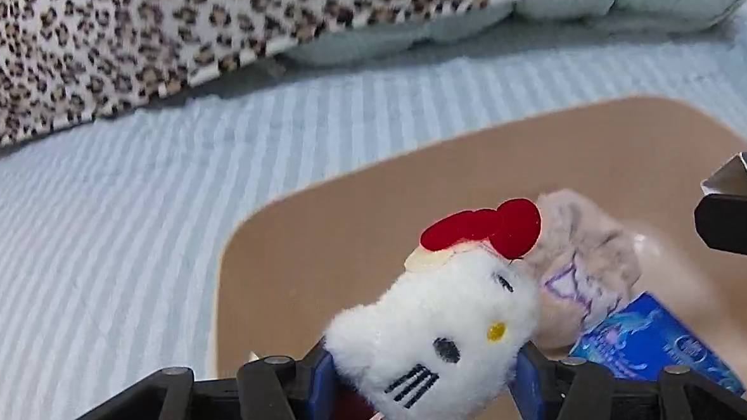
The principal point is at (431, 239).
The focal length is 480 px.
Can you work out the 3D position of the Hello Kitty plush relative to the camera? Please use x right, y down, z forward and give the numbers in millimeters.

(0, 34, 121)

